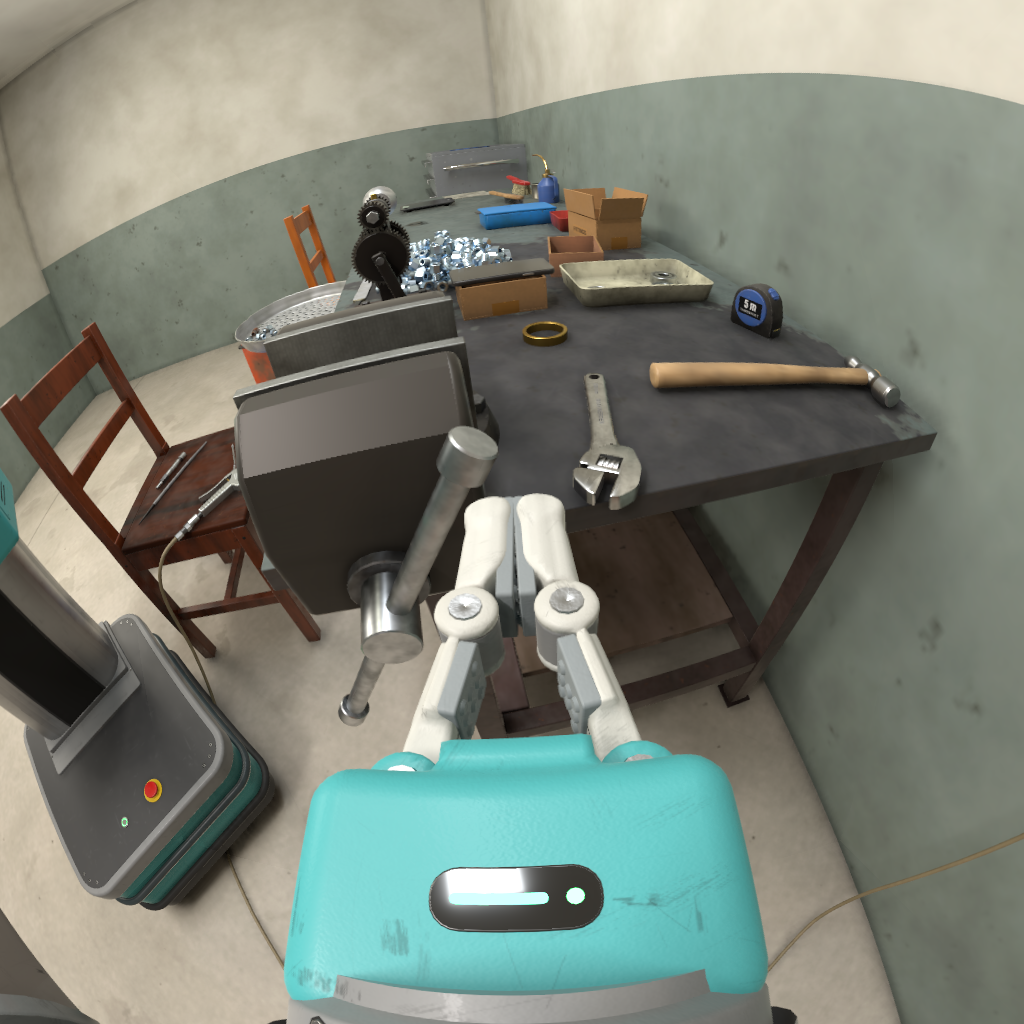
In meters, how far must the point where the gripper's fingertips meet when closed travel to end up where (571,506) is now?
0.255

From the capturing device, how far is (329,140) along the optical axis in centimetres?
218.8

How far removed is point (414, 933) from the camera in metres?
0.038

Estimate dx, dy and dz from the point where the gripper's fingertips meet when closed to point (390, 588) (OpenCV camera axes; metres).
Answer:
(-0.059, 0.028, 0.106)

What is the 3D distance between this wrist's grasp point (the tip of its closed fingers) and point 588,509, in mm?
260

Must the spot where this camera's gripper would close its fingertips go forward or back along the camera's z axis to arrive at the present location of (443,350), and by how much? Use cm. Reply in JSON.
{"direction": "forward", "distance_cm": 11.0}

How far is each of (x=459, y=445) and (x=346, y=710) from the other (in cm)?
20.6

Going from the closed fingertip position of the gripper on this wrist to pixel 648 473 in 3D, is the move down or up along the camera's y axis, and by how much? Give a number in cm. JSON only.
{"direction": "up", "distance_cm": 4.0}

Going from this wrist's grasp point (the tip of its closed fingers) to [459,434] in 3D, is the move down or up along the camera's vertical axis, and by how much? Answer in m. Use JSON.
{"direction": "up", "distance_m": 0.035}

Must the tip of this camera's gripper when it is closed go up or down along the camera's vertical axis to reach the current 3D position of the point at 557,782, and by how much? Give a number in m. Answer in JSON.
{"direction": "down", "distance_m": 0.025}

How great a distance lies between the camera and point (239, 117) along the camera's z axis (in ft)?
6.271

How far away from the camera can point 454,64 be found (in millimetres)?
2007

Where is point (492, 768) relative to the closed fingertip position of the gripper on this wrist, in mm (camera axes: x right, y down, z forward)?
(-4, 26, -62)

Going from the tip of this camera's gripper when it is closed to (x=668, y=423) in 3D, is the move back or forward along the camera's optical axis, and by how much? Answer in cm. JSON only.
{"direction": "forward", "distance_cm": 32.1}

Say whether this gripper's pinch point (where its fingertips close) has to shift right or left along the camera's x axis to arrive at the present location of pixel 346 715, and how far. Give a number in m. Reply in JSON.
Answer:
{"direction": "left", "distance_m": 0.105}

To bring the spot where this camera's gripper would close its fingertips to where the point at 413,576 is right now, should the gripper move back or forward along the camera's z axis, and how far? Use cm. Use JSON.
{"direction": "forward", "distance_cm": 7.9}

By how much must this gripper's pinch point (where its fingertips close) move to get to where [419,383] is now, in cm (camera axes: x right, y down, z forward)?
(-4.3, -6.6, 9.2)

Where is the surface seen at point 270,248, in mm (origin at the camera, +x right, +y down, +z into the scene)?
(-1565, -1708, 2560)
